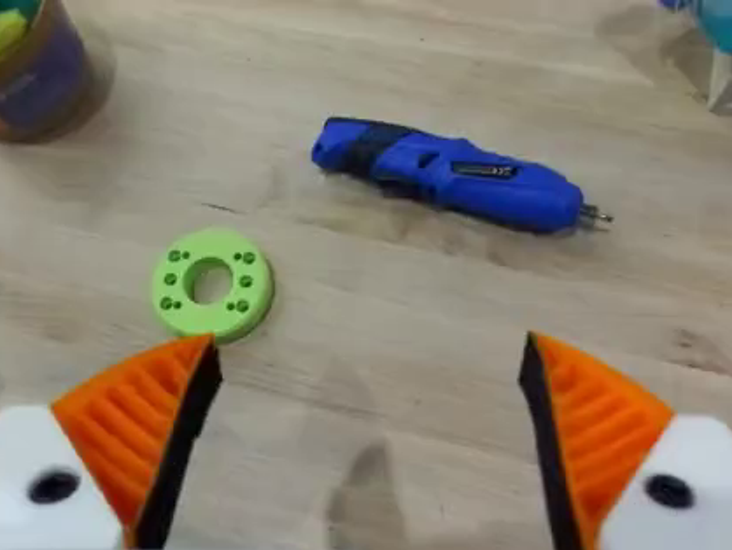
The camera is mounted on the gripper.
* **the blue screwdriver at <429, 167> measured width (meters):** 0.05
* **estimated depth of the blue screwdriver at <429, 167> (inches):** 19
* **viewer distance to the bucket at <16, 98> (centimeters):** 50
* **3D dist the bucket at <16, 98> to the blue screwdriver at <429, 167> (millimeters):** 325
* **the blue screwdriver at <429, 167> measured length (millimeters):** 229
